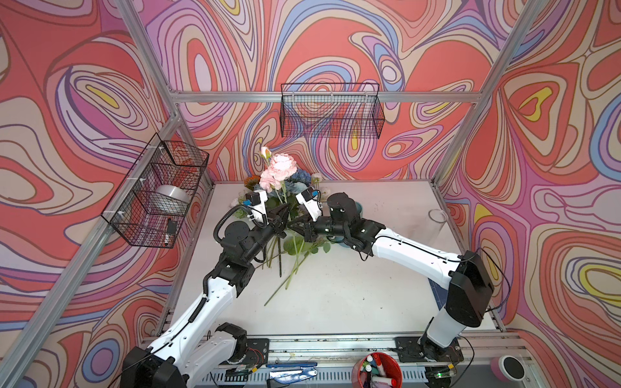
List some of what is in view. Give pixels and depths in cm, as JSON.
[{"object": "silver tape roll", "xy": [175, 200], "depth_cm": 71.1}]
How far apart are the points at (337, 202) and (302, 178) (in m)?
0.587
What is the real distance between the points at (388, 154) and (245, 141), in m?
0.695
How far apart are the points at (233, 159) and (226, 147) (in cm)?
6.9
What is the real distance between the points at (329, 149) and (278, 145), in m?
0.245
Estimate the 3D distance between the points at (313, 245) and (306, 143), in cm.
48.9
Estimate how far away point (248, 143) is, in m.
1.113
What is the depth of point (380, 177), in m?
1.283
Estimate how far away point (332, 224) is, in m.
0.659
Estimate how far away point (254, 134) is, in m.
1.074
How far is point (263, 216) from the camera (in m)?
0.577
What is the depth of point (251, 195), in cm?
59.9
